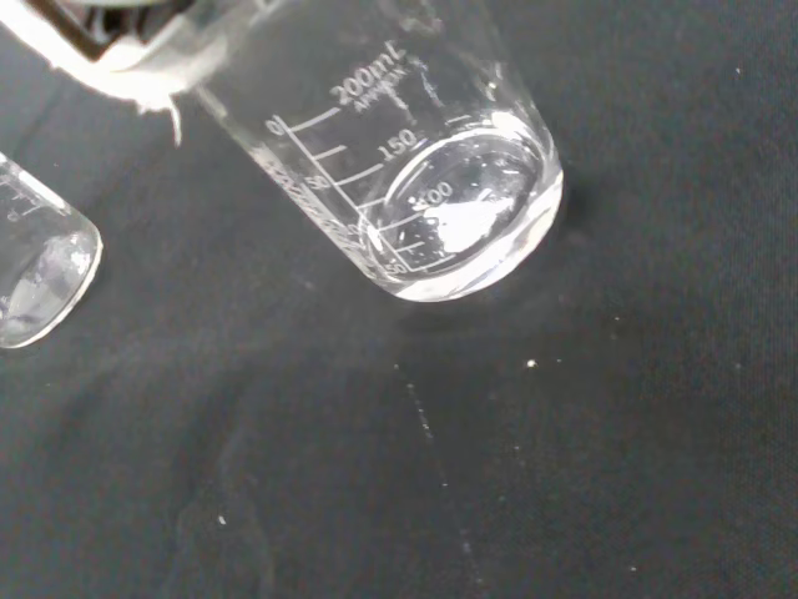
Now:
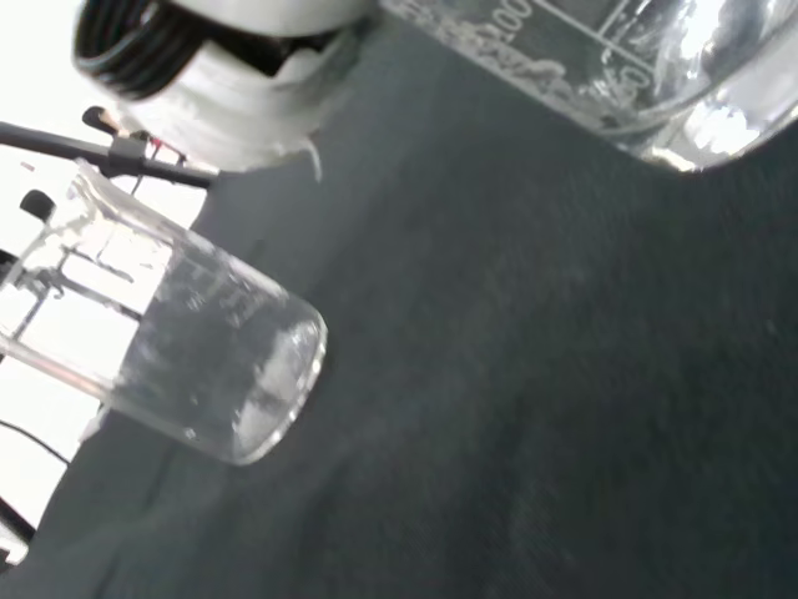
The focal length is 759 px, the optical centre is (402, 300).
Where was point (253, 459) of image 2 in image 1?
[18, 344]
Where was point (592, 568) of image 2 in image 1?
[265, 490]
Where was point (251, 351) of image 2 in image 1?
[30, 254]
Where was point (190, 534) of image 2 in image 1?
out of view
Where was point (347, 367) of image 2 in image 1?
[117, 288]
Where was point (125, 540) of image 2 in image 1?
out of view
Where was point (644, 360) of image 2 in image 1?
[329, 363]
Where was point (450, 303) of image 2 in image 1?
[214, 266]
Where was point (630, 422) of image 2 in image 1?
[310, 402]
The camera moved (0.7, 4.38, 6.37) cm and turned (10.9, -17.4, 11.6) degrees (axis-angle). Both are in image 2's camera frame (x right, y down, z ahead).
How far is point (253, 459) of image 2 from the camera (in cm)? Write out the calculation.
In image 1: (18, 344)
Lens distortion: small
Without the rotation = (18, 344) rotated by (-10.9, 17.4, -11.6) degrees = (296, 531)
Parallax in y = 531 - 459 = 72 px
Pixels from centre = 531 - 300 = 231 px
Depth = (focal length × move down - pixels from centre × move ahead) / parallax = (759 × 4.38 - 231 × 6.37) / 72 = (3324.42 - 1471.47) / 72 = 1852.95 / 72 = 25.7 cm
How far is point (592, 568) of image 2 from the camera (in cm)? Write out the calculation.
In image 1: (265, 490)
Lens distortion: small
Without the rotation = (265, 490) rotated by (-10.9, 17.4, -11.6) degrees = (555, 655)
Parallax in y = 655 - 568 = 87 px
Pixels from centre = 655 - 300 = 355 px
Depth = (focal length × move down - pixels from centre × move ahead) / parallax = (759 × 4.38 - 355 × 6.37) / 87 = (3324.42 - 2261.35) / 87 = 1063.07 / 87 = 12.2 cm
